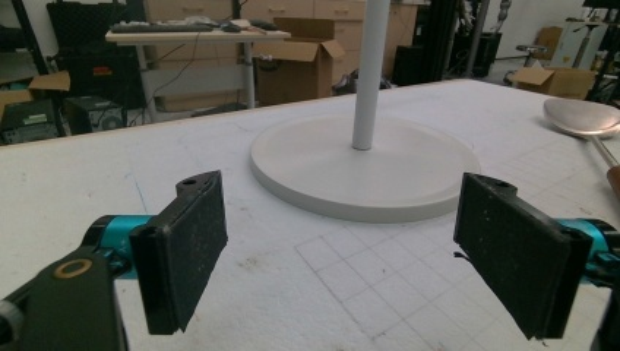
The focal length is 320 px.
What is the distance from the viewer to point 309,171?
10.37 inches

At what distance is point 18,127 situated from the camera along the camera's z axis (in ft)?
3.842

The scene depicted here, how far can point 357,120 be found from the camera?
0.291 metres

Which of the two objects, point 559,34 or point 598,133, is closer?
point 598,133

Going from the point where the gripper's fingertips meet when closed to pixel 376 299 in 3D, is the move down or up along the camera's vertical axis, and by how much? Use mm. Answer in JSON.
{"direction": "down", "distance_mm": 57}

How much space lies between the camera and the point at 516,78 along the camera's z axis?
2482 mm

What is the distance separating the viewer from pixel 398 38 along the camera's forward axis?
3.149 m

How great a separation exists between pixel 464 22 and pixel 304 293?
3771 mm

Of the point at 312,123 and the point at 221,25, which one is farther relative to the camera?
the point at 221,25

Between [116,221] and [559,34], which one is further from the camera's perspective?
[559,34]

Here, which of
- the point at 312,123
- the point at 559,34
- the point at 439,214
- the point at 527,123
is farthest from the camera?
the point at 559,34

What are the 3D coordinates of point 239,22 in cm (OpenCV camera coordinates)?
(-38.2, -82.1, 169.6)

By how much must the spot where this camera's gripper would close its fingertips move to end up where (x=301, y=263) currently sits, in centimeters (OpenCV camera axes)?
(-1.4, 4.4, 7.2)

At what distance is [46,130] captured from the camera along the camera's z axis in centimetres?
122.0

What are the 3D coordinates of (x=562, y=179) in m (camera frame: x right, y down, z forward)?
(0.230, 0.003, 0.287)

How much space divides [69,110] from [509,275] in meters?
1.907

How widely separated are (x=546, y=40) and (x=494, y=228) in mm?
4220

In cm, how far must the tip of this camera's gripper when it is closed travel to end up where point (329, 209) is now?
11.3

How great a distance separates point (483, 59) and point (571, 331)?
3.806 metres

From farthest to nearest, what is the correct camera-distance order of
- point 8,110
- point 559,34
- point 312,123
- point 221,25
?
point 559,34 > point 221,25 > point 8,110 > point 312,123

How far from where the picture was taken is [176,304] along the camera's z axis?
68 millimetres

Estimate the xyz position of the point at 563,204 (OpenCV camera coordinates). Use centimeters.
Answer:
(20.2, 2.3, 25.1)

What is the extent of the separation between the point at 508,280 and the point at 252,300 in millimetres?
121

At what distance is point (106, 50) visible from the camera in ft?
7.402

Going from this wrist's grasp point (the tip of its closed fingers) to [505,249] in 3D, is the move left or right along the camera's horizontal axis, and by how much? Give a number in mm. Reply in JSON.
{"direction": "right", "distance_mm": 39}

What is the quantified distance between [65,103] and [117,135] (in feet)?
5.193

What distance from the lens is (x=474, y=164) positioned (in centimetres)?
28.2
